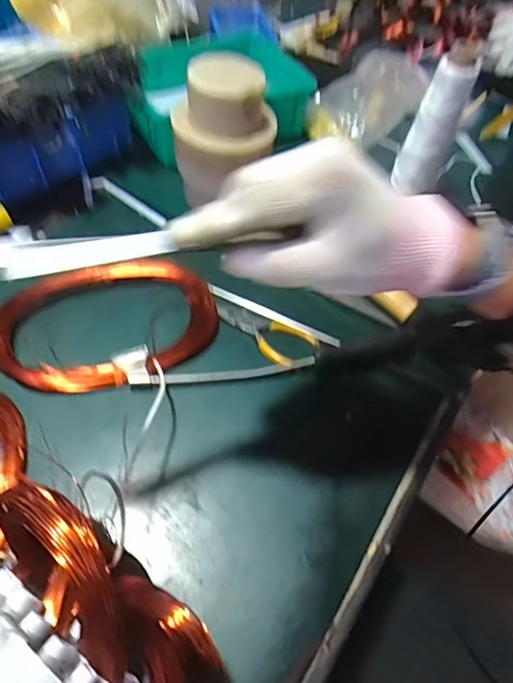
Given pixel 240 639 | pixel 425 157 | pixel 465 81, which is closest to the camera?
pixel 240 639

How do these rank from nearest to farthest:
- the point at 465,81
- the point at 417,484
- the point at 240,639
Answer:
1. the point at 240,639
2. the point at 417,484
3. the point at 465,81

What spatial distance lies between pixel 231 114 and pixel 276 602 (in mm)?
439

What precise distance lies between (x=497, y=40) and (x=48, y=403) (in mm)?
933

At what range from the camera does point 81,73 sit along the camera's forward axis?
52.0cm

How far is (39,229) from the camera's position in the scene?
0.550 meters

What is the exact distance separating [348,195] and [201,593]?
290 millimetres

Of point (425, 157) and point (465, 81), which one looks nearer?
point (465, 81)

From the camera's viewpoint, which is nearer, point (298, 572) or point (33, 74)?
point (298, 572)

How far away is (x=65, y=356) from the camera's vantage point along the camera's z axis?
44.9cm

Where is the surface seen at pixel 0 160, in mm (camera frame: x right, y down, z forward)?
(-284, -201, 518)

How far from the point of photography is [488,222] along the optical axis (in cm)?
26.4

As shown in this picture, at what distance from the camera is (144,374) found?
0.427 meters

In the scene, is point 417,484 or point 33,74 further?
point 33,74

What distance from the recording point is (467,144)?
0.748m

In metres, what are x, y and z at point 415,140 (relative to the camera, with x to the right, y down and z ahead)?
(0.201, -0.253, 0.588)

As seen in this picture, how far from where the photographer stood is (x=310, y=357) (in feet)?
1.479

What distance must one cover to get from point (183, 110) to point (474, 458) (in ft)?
2.897

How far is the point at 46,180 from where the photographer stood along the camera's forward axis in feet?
1.874

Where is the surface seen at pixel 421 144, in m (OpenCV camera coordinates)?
(0.207, -0.248, 0.585)

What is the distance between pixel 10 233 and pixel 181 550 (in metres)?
0.410

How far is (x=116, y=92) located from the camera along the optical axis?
0.532 meters

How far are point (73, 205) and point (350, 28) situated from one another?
0.697 metres
